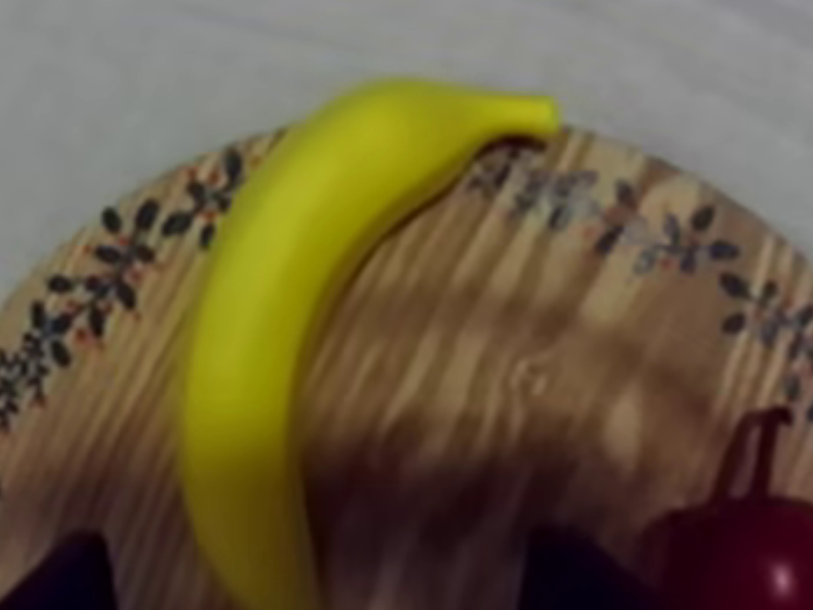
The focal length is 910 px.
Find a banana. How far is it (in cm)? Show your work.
Position in the image: (269, 368)
Opposite edges: (202, 557), (435, 83)
Size in pixels = sqrt((435 - 202)**2 + (557 - 83)**2) = 528 px
Physical size ~ 13.8 cm
Distance from the camera = focal length * physical size / size in pixels = 910 * 13.8 / 528 = 23.8 cm
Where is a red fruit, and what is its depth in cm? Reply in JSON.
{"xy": [762, 578], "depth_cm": 19.5}
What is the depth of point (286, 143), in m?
0.225
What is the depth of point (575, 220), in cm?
23.8
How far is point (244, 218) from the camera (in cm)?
22.3
